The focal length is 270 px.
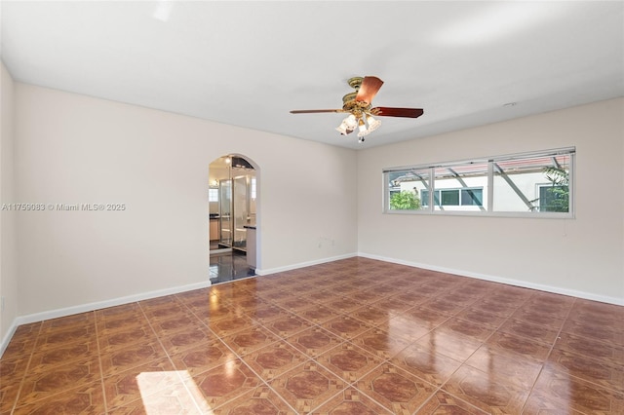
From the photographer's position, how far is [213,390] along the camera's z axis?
6.01 ft

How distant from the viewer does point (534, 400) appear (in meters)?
1.74

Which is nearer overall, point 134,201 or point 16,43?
point 16,43

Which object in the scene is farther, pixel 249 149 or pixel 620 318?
pixel 249 149

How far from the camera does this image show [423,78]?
2779mm

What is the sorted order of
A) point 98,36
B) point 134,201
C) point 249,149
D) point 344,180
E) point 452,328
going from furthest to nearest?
1. point 344,180
2. point 249,149
3. point 134,201
4. point 452,328
5. point 98,36

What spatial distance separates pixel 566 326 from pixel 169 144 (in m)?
5.22

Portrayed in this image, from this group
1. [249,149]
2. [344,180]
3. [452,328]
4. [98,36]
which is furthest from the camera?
[344,180]

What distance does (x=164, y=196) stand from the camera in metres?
3.71

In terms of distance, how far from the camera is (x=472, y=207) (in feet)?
15.4

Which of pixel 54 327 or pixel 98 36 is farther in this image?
pixel 54 327

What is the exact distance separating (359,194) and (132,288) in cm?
483

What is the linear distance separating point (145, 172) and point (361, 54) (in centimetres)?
306

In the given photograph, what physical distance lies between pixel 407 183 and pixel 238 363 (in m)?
4.73

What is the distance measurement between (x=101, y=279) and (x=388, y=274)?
167 inches

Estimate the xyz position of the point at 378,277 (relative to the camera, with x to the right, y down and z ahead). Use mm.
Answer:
(1158, 1209, 4605)

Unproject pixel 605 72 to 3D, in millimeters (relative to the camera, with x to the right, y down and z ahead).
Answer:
(2946, -1353, 2662)

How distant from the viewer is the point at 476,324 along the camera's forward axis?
2818 millimetres

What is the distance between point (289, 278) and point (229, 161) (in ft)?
12.7

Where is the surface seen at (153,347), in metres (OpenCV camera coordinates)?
(-1.42, 1.25, 2.38)

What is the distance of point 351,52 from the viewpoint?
2.28m

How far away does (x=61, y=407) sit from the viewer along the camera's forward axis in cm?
168

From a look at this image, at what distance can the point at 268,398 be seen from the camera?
5.74 ft
